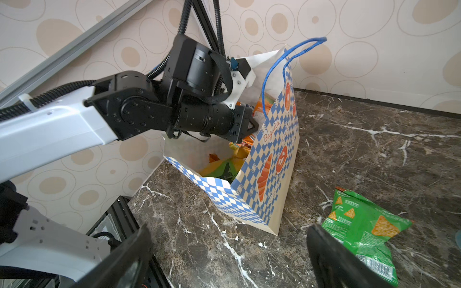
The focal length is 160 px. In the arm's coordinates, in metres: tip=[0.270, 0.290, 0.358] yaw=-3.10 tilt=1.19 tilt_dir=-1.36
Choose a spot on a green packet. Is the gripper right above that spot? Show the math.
Green packet: pixel (359, 223)
Spot straight below the gripper: (290, 270)
Gap right in the image ~ 0.143 m
Gap up in the image ~ 0.058 m
Image right, in the arm's axes = (cos(yaw), sin(yaw)) = (cos(-3.10), sin(-3.10)) = (-0.999, -0.042)
Image up, in the arm's axes = (-sin(yaw), cos(yaw)) = (0.042, -0.999)
Move = gap right * image right + gap up * image up = 0.143 * (-0.999, -0.042) + 0.058 * (0.042, -0.999) = (-0.140, -0.064) m
New position = tip + move = (0.270, 0.290) + (-0.140, -0.064) = (0.130, 0.226) m
Distance to move = sqrt((-0.140)**2 + (-0.064)**2) = 0.154 m
Lined up (within 0.02 m)? 0.154 >= 0.02, so no
